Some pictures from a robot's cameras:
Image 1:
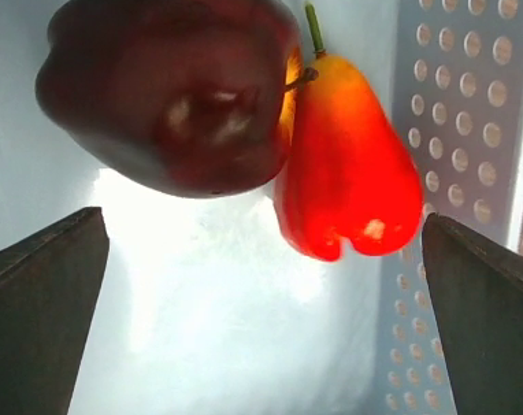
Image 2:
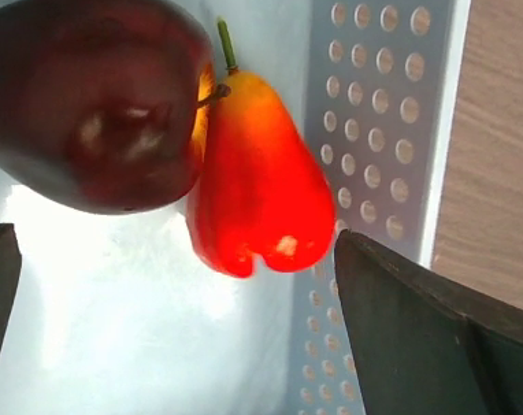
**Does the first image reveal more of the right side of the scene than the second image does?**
No

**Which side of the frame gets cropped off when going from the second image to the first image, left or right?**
Right

